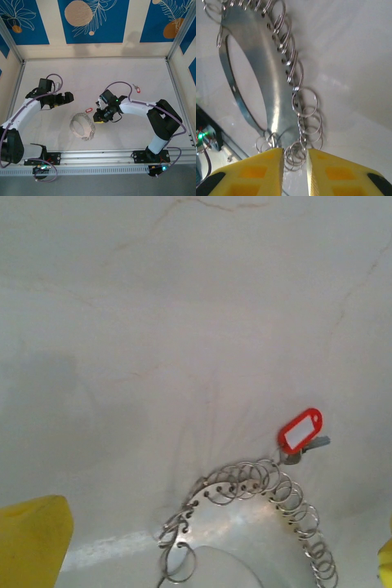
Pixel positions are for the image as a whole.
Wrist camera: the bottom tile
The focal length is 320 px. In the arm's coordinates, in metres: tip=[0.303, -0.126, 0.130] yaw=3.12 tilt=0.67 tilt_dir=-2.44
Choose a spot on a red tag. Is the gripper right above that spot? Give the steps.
Red tag: at (301, 431)
Spot straight below the gripper: (133, 447)
Offset right in the picture ≈ 0.130 m
Offset up in the picture ≈ -0.002 m
Picture right, in the arm's axes = (cos(yaw), sin(yaw)) = (cos(3.12), sin(3.12)) = (-1.000, 0.022)
Picture up, in the arm's axes = (-sin(yaw), cos(yaw)) = (-0.022, -1.000)
Move = offset right · picture right + offset up · picture up = 0.130 · (-1.000, 0.022) + (-0.002) · (-0.022, -1.000) = (-0.130, 0.005) m
New position = tip + move = (0.303, -0.126) + (-0.130, 0.005) = (0.173, -0.121) m
Length of the move = √((-0.130)² + 0.005²) = 0.130 m
Lined up (within 0.02 m)? 0.130 ≥ 0.02, so no
